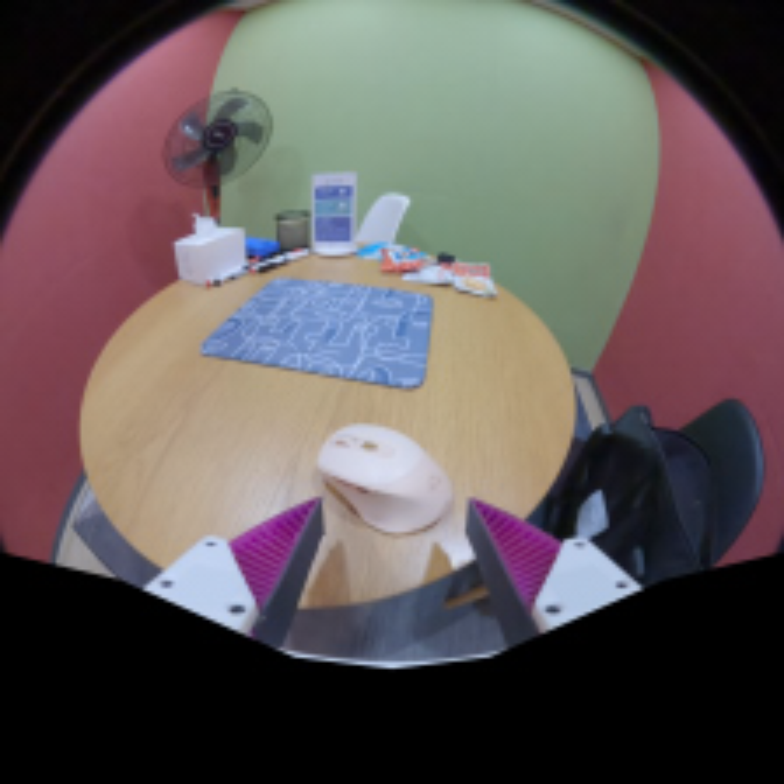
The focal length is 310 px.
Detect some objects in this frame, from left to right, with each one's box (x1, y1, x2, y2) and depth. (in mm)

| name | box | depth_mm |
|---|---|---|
| white tissue box | [175, 228, 245, 284] | 475 |
| blue patterned mouse pad | [203, 280, 434, 388] | 408 |
| white sign stand | [312, 172, 357, 256] | 567 |
| beige computer mouse | [318, 424, 452, 532] | 207 |
| white chair | [354, 192, 410, 245] | 1001 |
| snack packet | [382, 248, 424, 273] | 585 |
| snack packet | [402, 266, 455, 284] | 584 |
| snack packet | [455, 276, 497, 298] | 573 |

